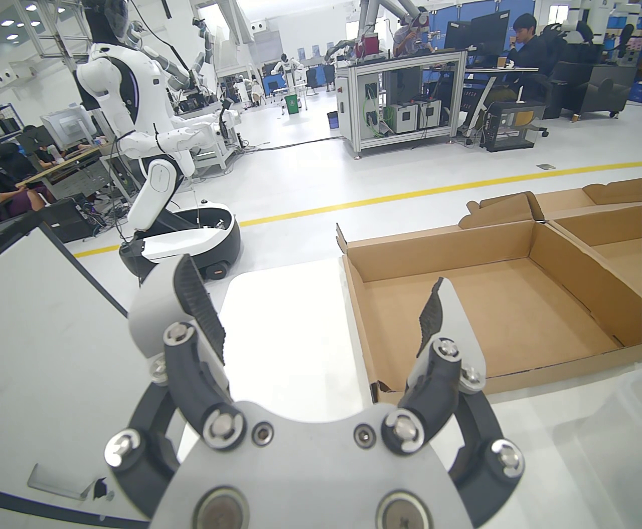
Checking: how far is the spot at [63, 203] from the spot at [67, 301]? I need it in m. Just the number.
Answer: 2.97
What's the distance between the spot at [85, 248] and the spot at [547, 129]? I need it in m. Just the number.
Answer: 5.39
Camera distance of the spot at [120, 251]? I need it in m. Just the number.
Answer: 1.41
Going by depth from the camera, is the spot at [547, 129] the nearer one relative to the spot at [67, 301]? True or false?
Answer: false
